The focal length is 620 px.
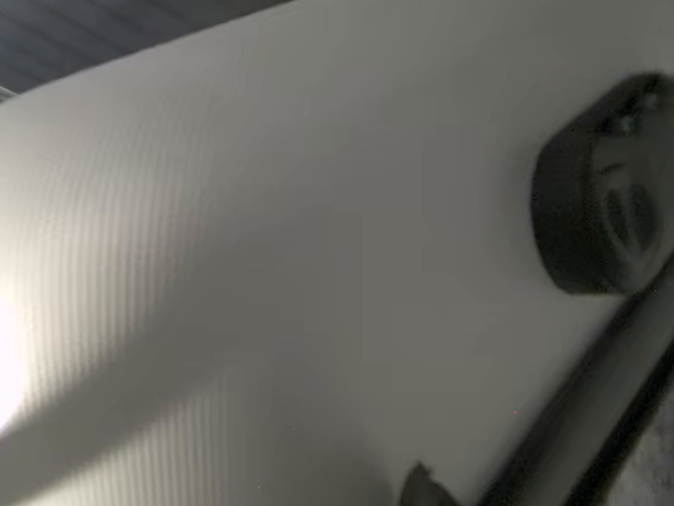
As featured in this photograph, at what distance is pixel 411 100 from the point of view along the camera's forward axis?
4.96 inches

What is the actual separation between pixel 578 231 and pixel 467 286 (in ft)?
0.103

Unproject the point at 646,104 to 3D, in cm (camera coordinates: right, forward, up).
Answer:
(7.4, 17.6, 3.6)

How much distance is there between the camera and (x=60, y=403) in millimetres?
86

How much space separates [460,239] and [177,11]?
56.0 cm

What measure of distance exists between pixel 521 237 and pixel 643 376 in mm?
50

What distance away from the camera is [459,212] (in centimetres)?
13.0

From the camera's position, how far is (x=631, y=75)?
187 millimetres

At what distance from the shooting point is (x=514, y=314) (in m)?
0.142

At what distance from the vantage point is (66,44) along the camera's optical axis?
0.677 m

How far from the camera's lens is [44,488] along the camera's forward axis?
8.6 centimetres

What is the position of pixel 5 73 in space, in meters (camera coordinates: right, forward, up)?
(-0.456, 0.763, 0.229)

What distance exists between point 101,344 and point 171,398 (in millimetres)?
12

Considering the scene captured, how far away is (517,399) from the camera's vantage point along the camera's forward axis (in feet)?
0.466

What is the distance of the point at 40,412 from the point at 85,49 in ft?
2.300

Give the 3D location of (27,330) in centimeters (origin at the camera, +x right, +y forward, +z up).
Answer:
(-4.6, 8.7, -1.1)

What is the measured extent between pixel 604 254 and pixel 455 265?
37 mm

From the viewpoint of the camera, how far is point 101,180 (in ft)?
0.295
